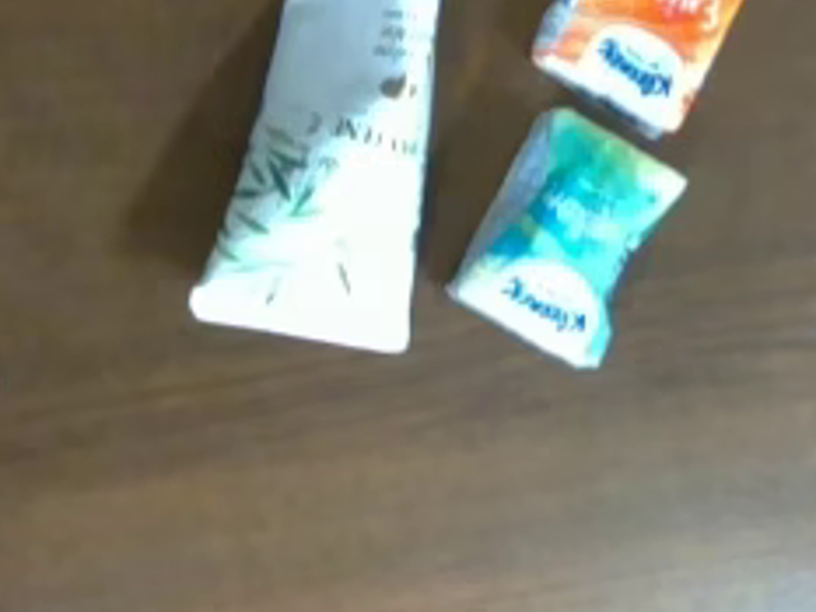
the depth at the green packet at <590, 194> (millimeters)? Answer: Around 366 mm.
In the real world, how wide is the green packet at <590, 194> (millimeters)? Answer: Around 48 mm.
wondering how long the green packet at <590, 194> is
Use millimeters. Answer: Around 73 mm.
